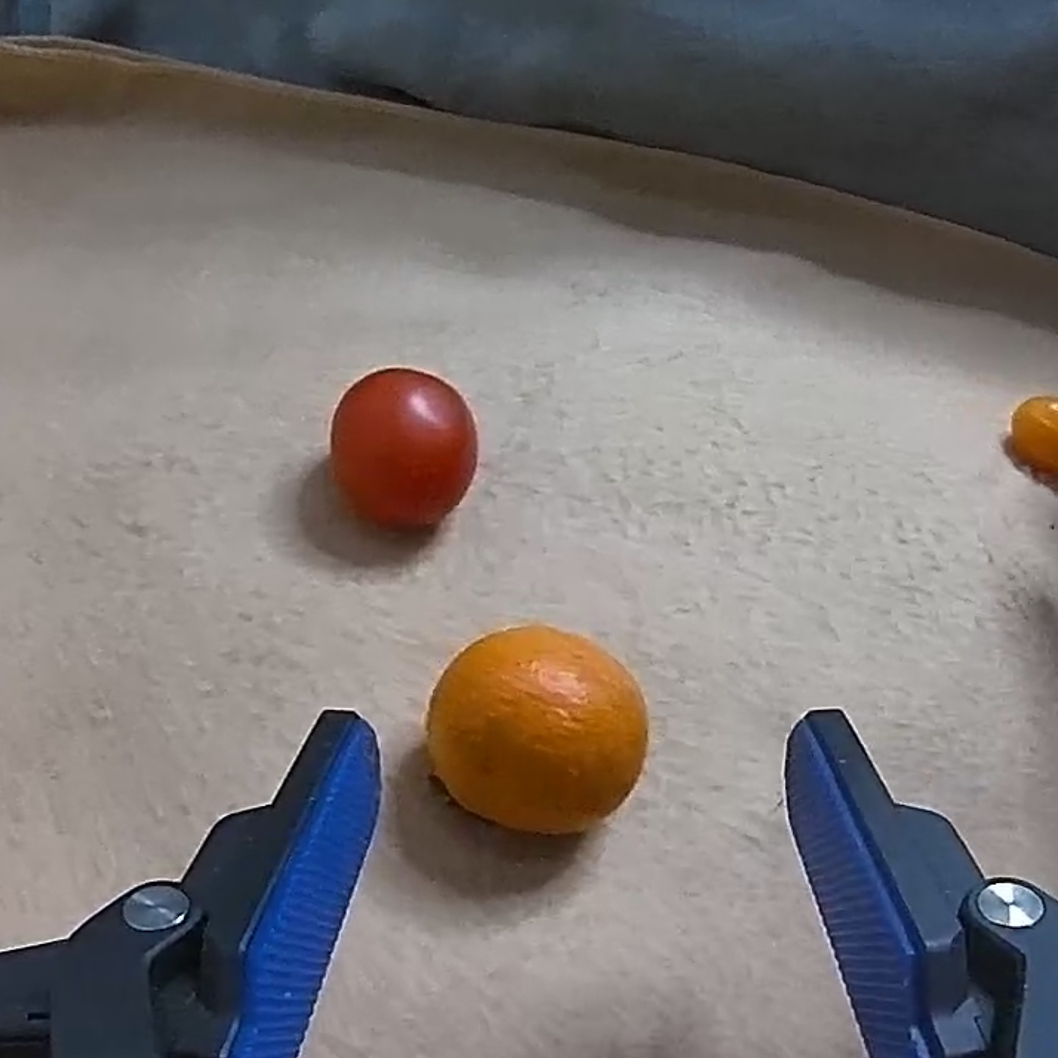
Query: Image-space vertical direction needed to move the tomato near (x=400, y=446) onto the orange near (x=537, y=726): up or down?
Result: down
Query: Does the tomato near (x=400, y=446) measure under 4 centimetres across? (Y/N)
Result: Y
